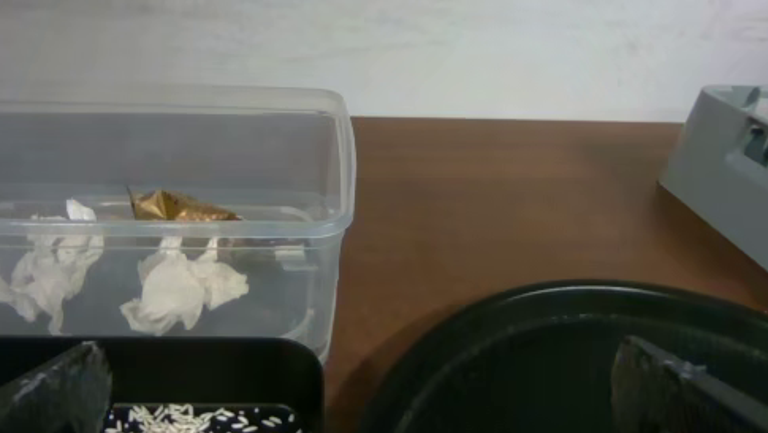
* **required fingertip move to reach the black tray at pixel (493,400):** right 2.8 inches, down 6.3 inches, forward 5.2 inches
